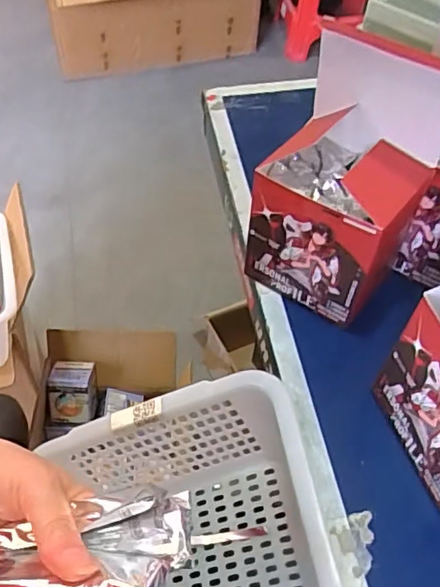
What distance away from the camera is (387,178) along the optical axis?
427 millimetres

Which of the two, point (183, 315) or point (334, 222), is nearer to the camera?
point (334, 222)

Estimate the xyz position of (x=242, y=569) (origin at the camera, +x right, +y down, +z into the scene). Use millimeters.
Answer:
(20, 239, 451)

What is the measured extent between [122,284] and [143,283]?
6.0 cm

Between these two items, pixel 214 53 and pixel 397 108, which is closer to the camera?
pixel 397 108

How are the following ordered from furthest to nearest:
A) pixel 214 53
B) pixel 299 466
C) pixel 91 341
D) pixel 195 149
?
pixel 214 53 > pixel 195 149 > pixel 91 341 > pixel 299 466

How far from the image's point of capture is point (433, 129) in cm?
40.8

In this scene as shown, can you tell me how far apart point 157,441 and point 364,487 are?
0.596 ft

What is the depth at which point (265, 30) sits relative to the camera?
103.75 inches

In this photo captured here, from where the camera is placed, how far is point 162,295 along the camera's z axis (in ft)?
5.038

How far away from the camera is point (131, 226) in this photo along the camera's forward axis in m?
1.698

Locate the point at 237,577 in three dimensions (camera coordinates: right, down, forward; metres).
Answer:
(0.015, 0.246, 0.449)

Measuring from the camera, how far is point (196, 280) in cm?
155.4

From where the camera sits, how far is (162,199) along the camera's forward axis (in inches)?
69.31

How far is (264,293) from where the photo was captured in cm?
49.9

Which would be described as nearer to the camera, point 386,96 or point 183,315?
point 386,96

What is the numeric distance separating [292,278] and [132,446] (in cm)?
20.2

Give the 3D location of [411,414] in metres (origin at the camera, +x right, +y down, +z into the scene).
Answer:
(0.131, 0.085, 0.382)

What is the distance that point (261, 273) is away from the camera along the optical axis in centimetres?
49.4

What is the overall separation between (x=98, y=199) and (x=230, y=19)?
903 mm

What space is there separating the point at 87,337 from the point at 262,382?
27.86 inches

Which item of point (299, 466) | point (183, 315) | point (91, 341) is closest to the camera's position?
point (299, 466)

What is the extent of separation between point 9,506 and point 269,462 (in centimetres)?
28.0
